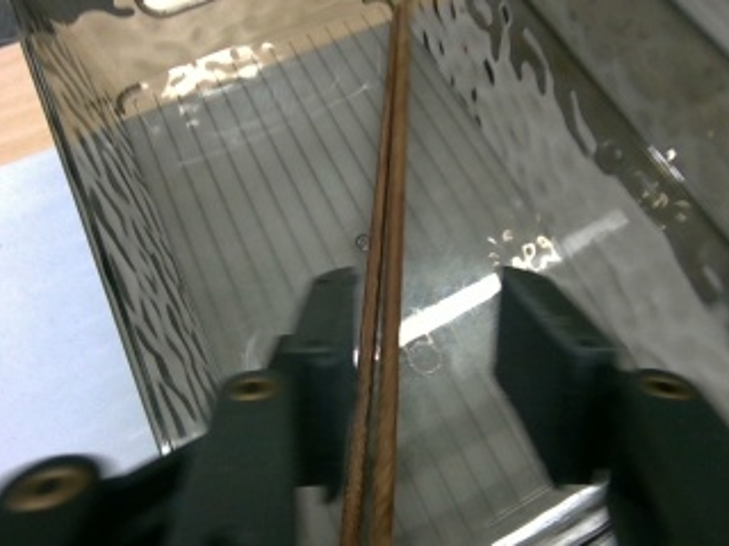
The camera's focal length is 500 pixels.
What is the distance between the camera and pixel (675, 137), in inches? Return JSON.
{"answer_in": 7.0}
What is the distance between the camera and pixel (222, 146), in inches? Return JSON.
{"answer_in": 9.1}
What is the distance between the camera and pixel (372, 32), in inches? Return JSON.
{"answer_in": 9.9}
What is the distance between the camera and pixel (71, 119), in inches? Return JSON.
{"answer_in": 6.4}
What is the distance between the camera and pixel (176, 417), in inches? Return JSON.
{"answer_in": 5.1}
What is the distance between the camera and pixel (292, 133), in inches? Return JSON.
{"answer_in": 9.1}
